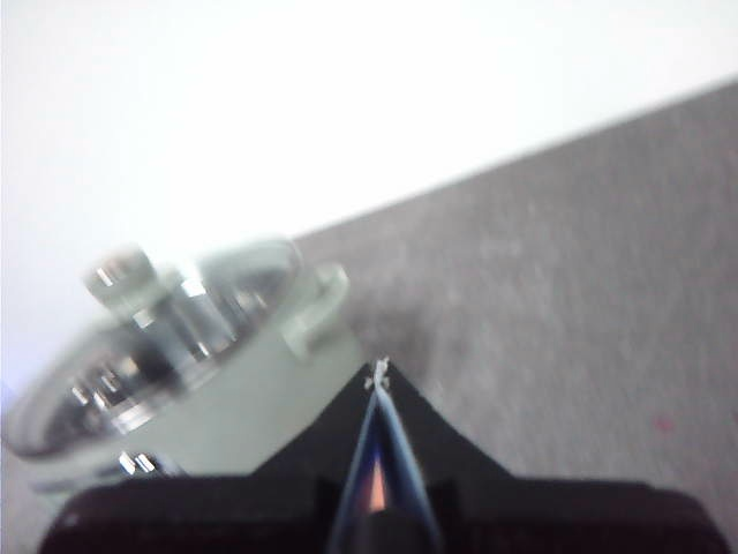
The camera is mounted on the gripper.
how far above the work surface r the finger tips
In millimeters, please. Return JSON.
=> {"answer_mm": 185}
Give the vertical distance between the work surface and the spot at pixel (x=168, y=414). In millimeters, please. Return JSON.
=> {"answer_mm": 126}
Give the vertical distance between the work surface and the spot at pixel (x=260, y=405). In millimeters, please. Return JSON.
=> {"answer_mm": 94}
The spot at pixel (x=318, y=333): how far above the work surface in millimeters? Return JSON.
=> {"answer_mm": 106}
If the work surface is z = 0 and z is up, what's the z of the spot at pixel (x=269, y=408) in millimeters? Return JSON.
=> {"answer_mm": 88}
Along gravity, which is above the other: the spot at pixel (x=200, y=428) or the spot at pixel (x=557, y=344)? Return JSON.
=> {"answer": "spot at pixel (x=200, y=428)"}
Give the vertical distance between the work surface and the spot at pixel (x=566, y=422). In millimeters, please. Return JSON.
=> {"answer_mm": 0}
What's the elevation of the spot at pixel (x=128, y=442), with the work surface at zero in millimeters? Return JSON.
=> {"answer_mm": 124}
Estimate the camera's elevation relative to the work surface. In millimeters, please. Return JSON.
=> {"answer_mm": 260}
